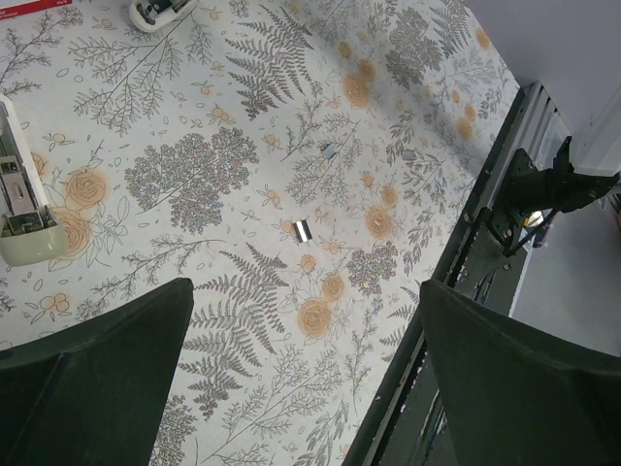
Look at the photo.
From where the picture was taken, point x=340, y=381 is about 395 mm away.
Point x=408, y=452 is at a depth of 426 mm.
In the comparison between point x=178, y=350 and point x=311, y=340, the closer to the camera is point x=178, y=350.
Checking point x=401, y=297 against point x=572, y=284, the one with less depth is point x=401, y=297.
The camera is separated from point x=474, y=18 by 678 mm.
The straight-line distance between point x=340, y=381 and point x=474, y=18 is 672 mm.
